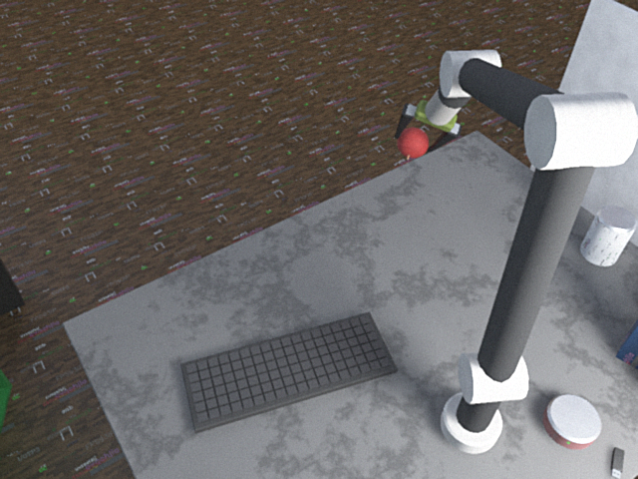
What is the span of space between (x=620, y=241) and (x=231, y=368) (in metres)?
0.786

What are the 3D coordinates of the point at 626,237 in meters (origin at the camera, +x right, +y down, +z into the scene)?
(0.599, -0.005, 1.161)

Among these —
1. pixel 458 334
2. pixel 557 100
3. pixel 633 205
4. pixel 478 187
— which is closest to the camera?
pixel 557 100

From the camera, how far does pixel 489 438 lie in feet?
3.074

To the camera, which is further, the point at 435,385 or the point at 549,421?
the point at 435,385

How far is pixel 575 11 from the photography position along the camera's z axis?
3.904 meters

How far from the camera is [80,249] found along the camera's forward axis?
7.963 feet

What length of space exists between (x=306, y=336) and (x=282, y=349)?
5.0cm

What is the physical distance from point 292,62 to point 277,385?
272.0cm

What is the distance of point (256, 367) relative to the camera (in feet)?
3.395

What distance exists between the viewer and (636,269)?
4.015 ft

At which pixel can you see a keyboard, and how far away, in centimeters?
[284,370], 103.2 centimeters

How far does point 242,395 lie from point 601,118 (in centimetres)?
70.1

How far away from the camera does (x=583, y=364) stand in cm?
107.0

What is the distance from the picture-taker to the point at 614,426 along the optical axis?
3.253 feet

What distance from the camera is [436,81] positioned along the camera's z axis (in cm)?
331.4

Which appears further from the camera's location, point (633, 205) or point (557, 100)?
point (633, 205)

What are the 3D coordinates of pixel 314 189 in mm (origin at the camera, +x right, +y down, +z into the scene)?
(-20, -228, 2700)
